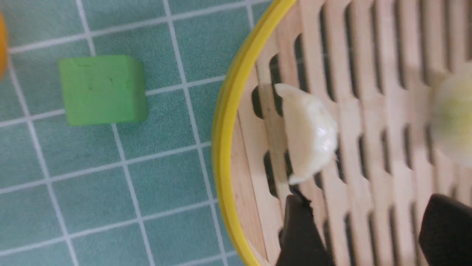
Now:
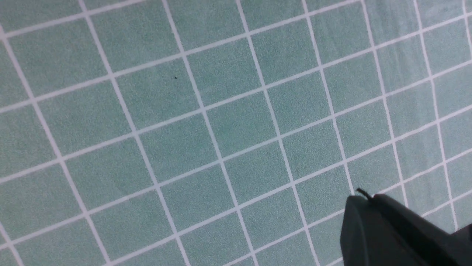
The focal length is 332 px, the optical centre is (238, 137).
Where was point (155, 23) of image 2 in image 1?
out of view
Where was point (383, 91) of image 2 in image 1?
out of view
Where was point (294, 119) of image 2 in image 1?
out of view
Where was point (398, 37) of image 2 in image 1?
out of view
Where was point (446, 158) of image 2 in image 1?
out of view
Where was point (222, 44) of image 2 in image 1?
out of view
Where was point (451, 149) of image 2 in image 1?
out of view
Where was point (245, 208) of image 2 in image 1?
out of view
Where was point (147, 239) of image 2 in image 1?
out of view
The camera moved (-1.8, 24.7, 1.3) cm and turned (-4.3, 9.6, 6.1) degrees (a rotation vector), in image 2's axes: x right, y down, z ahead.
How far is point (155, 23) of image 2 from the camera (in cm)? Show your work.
Same point in image 1: out of view, so can't triangulate
Estimated depth ≈ 22.5 cm
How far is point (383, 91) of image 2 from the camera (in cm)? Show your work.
Same point in image 1: out of view, so can't triangulate
Estimated depth ≈ 28.4 cm
